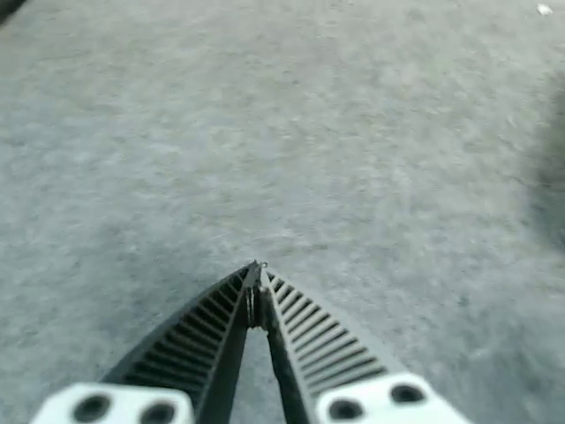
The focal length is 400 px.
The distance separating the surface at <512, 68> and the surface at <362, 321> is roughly 228 millimetres.
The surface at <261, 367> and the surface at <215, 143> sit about 163 millimetres from each other.
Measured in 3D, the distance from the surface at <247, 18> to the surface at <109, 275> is 286 millimetres.
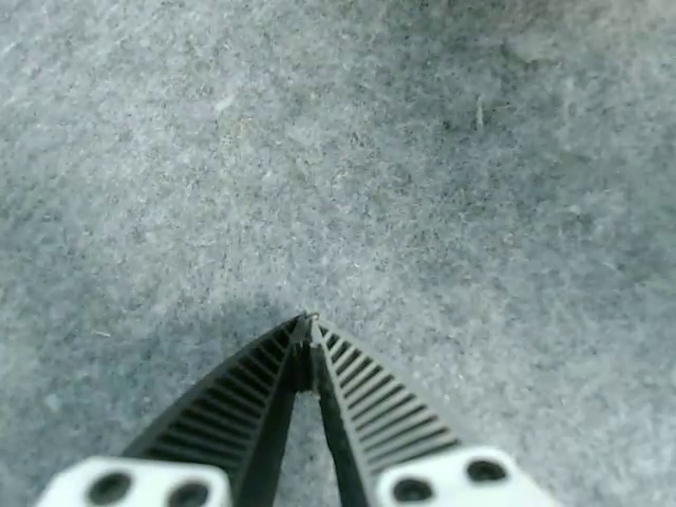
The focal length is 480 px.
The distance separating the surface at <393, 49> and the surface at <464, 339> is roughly 89 millimetres.
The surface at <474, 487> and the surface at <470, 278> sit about 72 millimetres from each other.
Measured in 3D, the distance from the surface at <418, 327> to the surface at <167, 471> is 80 millimetres.
